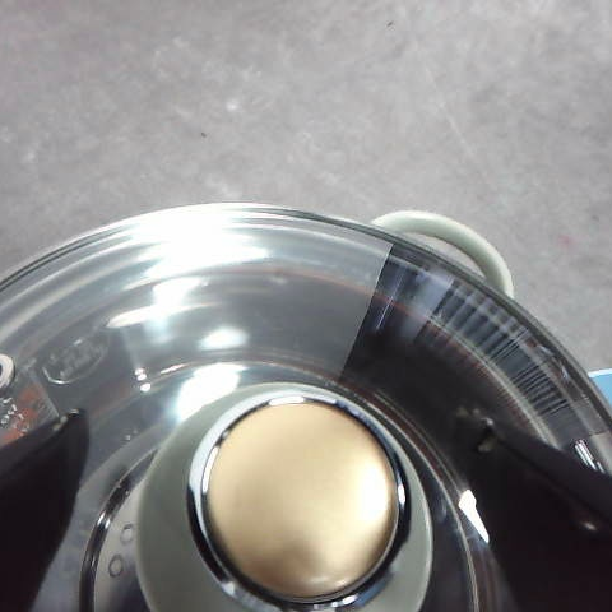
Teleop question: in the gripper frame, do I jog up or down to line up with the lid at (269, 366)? Down
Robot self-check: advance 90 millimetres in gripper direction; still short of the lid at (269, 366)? Yes
